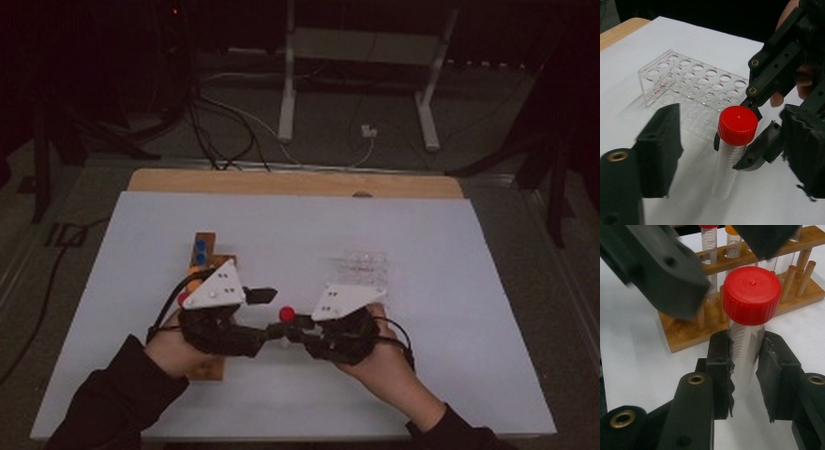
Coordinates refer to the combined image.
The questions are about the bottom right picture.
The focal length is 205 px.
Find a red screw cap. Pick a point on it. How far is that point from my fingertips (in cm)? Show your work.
Where the fingertips would meet: pixel (740, 349), depth ~ 11.2 cm
Red screw cap: pixel (750, 295), depth ~ 5.5 cm
Forward = object depth - fingertip depth = 5.5 - 11.2 = -5.7 cm
Right of the fingertips ~ -0.2 cm
Down from the fingertips ~ -1.8 cm
Straight-line distance = sqrt(forward**2 + right**2 + down**2) = sqrt((-5.7)**2 + (-0.2)**2 + (-1.8)**2) = 6.0 cm
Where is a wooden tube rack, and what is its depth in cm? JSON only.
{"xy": [795, 299], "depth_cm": 29.2}
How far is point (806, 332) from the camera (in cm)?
27.6
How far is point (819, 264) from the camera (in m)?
0.37
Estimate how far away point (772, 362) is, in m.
0.08
